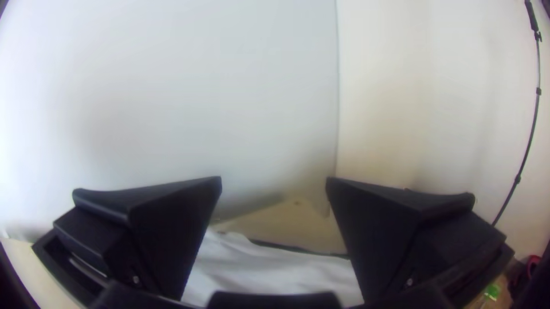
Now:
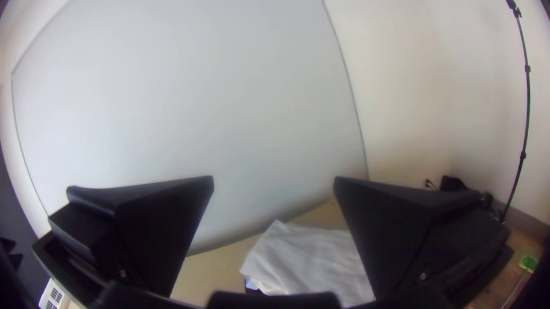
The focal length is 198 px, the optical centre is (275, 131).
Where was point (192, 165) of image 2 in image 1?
[107, 111]
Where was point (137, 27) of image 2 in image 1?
out of view
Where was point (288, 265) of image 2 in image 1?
out of view
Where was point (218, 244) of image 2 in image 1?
hidden
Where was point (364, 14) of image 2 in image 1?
out of view
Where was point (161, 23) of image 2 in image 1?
out of view
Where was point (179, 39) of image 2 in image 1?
out of view
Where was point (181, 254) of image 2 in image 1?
on the gripper
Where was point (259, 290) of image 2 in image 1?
out of view
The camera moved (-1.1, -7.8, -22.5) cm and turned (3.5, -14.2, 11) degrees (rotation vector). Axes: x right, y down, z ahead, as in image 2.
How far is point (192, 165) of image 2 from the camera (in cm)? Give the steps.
In image 1: (107, 111)
Lens distortion: too large to triangulate
Estimated depth ≈ 65.3 cm
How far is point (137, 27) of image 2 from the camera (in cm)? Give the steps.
In image 1: out of view, so can't triangulate
Estimated depth ≈ 51.6 cm
